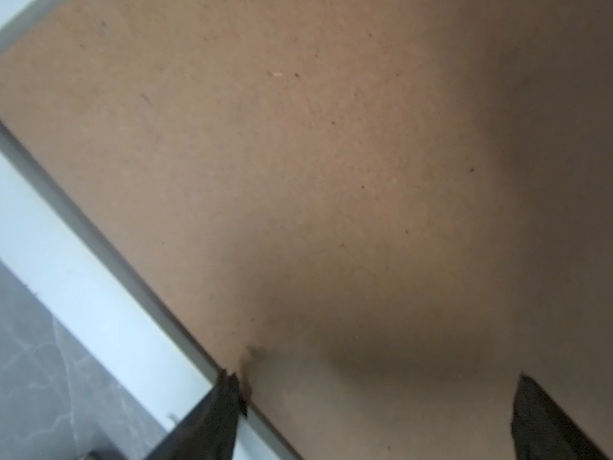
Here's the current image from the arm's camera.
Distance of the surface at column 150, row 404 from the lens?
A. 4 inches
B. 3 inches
A
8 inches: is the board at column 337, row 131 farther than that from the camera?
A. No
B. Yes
A
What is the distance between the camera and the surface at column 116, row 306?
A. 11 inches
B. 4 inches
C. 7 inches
B
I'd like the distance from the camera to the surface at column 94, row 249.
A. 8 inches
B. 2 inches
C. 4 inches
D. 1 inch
C
